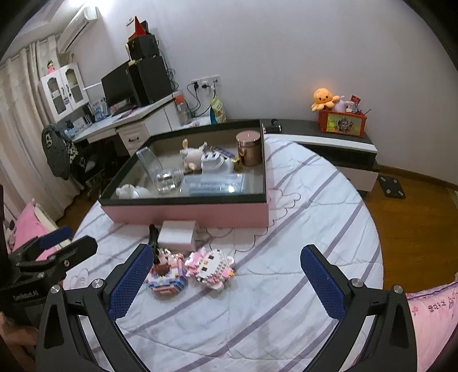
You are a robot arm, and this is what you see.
### If you kept only the pixel columns with index below width / 2, would the part of the red tin at 342,122 still be visible?
no

### In a frame centered on the monitor with image x pointing right, is the x coordinate of the white-pink brick model at 211,267 negative or positive?
positive

### After turning this image 90 degrees to the left, is the monitor in the top or bottom half?
bottom

### If the black hair clip were put where the monitor is and the monitor where the black hair clip is, would the monitor be moving away from the camera?
no

